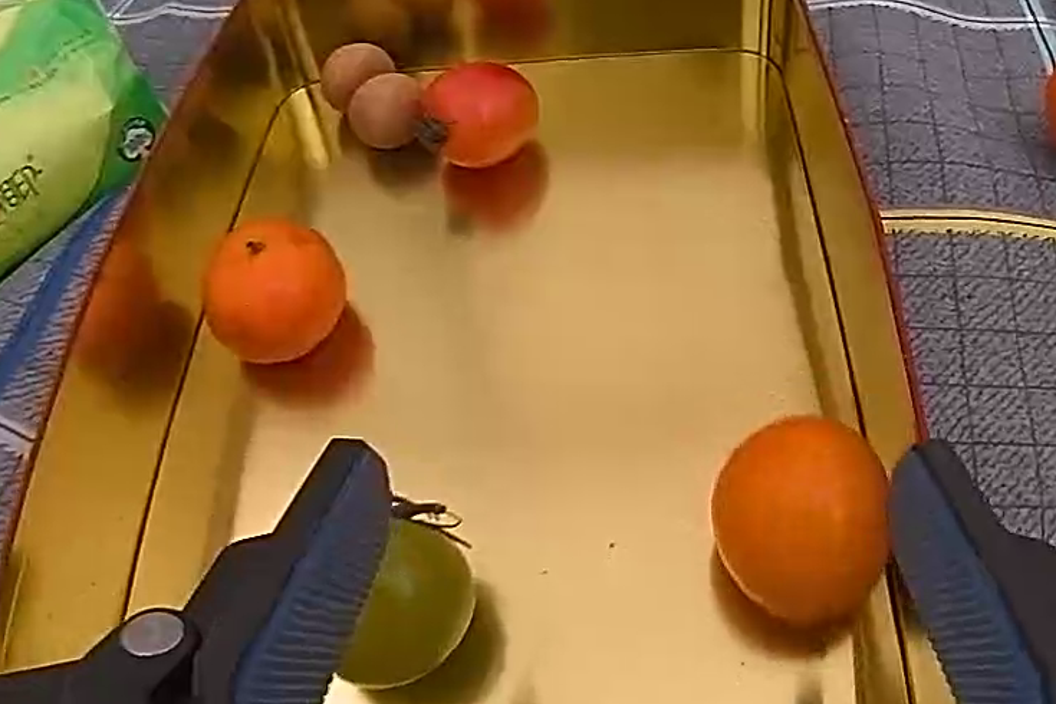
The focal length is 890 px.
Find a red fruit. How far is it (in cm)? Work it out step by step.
Position in the image: (476, 107)
Edge pixels: (424, 114), (538, 114)
Apparent size = 538 - 424 = 114 px
True size ≈ 3.3 cm
Depth = focal length * true size / apparent size = 890 * 3.3 / 114 = 25.8 cm
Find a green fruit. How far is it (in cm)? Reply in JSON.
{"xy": [413, 625], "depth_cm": 14.8}
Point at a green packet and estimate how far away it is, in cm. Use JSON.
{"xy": [13, 112], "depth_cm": 23.2}
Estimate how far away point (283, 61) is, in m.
0.283
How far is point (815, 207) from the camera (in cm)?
24.6
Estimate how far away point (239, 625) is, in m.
0.071
